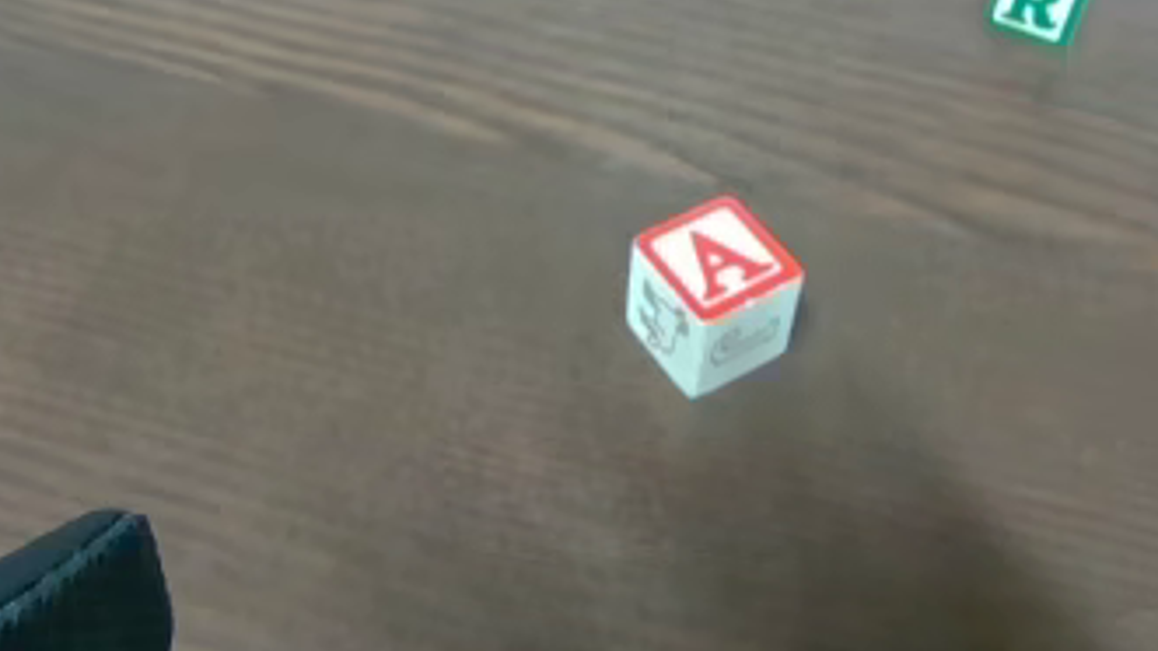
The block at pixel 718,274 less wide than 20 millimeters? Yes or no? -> no
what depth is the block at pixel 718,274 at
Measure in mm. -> roughly 262 millimeters
